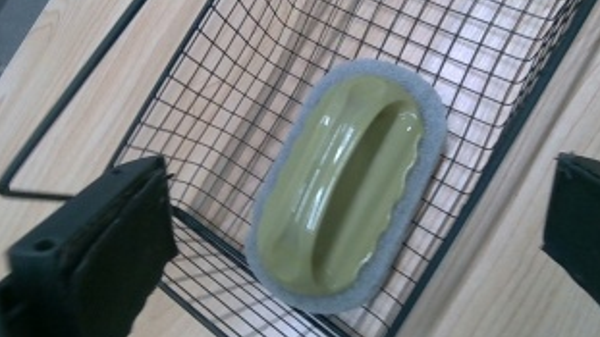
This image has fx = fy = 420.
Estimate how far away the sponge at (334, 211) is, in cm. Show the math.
Physical size ≈ 13.4 cm
Opposite edges: (288, 304), (405, 69)
Size in pixels = √((405 - 288)² + (304 - 69)²) = 263 px
Depth = focal length · physical size / size in pixels = 420 · 13.4 / 263 = 21.4 cm
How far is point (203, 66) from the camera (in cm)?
26.9
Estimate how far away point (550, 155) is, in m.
0.212
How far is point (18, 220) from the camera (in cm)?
30.9
